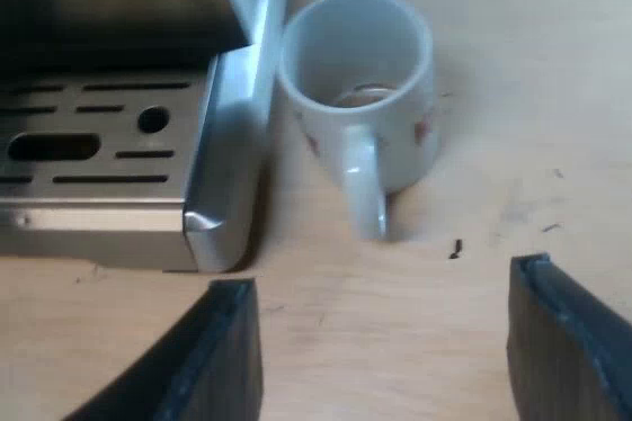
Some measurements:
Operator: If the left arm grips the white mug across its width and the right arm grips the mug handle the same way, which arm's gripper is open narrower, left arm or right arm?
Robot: Right arm.
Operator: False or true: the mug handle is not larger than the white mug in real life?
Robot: True.
